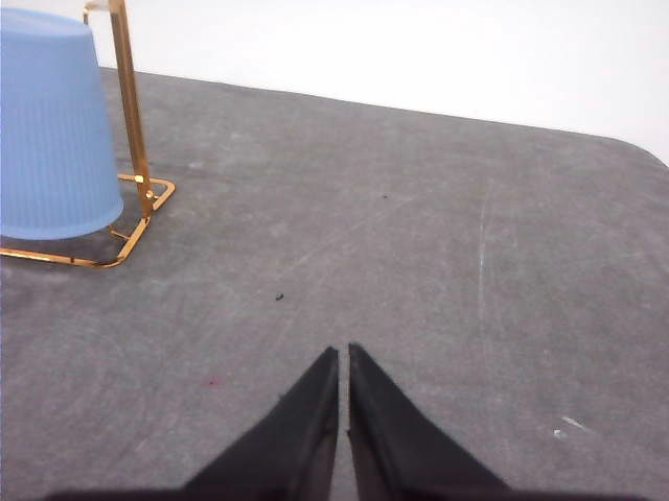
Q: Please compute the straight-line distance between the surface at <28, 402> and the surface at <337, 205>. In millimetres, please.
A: around 274 millimetres
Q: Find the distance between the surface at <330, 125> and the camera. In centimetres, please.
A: around 60.1 centimetres
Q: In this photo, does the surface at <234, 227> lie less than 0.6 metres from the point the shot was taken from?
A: yes
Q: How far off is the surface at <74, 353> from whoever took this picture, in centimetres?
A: around 25.6 centimetres
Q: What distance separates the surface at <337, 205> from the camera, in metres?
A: around 0.430 metres
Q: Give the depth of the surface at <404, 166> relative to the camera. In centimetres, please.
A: around 52.3 centimetres
